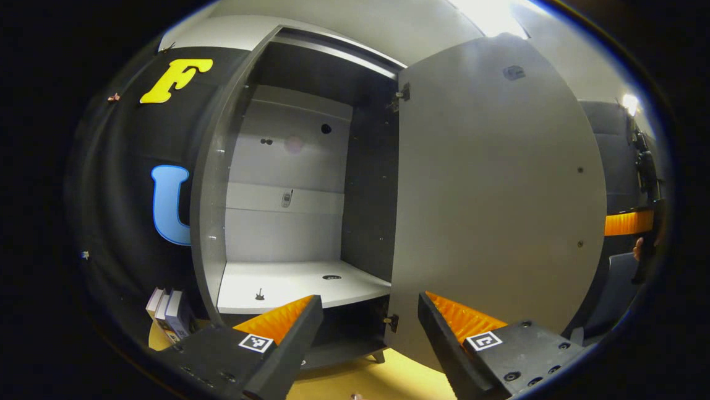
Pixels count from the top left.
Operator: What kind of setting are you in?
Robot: You are indoors, facing an open cabinet that stands on a yellowish floor.
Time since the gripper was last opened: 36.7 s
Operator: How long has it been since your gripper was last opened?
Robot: It has been 36.7 s since my gripper was last opened.
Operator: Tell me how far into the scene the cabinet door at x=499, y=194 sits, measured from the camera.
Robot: about 22.1 cm
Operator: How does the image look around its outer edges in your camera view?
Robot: The edges are dark and curved, like the view through a fisheye lens.
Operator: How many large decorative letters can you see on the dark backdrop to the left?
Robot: Two letters
